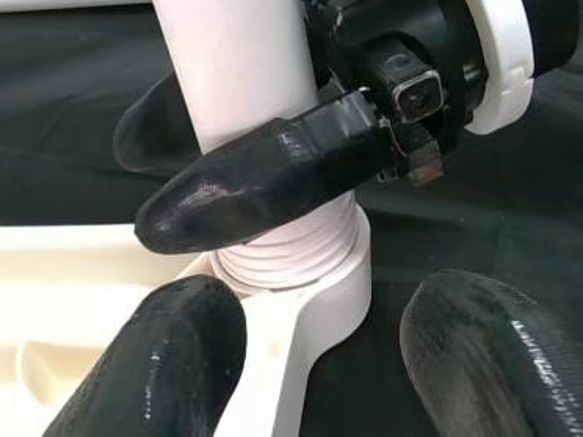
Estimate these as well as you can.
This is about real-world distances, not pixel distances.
range point column 220, row 368 to point column 282, row 307 = 13.4 cm
range point column 287, row 36 to point column 256, row 292 = 9.0 cm
range point column 569, row 213 to point column 276, row 74 = 16.5 cm
